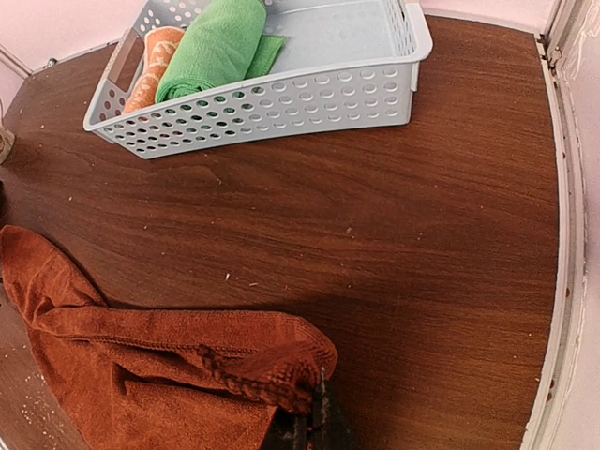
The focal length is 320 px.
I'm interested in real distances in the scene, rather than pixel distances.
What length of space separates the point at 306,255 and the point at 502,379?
169mm

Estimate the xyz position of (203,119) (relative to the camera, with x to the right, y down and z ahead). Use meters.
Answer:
(-0.079, -0.082, 0.233)

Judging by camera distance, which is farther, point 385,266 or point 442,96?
point 442,96

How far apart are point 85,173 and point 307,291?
0.321 m

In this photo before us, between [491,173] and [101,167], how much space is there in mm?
409

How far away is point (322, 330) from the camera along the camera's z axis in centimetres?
21.2

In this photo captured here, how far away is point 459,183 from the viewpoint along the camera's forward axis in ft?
0.722

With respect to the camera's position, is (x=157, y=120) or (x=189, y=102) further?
(x=157, y=120)

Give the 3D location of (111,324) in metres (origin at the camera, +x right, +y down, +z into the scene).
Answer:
(-0.174, 0.091, 0.240)

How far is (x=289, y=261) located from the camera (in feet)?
0.769

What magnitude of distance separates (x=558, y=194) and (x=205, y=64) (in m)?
0.304

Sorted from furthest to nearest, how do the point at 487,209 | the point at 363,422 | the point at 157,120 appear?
the point at 157,120, the point at 487,209, the point at 363,422

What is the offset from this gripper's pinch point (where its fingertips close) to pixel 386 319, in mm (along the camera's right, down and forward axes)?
(54, 10, 112)

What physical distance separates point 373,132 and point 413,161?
4.2 centimetres

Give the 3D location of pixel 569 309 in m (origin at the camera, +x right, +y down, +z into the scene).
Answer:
(0.199, 0.065, 0.175)

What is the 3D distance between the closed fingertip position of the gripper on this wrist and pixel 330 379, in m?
0.121

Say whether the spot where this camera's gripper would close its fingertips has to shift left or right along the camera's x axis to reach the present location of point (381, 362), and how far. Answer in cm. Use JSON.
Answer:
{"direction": "right", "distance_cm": 5.0}

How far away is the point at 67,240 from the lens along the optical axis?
310mm

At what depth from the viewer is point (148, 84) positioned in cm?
25.0

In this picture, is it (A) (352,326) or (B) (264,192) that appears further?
(B) (264,192)

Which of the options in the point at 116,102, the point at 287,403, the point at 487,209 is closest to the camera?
the point at 287,403

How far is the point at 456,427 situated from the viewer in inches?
6.61

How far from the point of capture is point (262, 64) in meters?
0.291

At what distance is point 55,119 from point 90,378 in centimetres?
43.8

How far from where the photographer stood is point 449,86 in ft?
0.813

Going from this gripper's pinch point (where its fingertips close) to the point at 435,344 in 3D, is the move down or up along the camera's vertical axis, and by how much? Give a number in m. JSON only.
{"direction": "down", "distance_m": 0.027}

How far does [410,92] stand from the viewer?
0.203 m
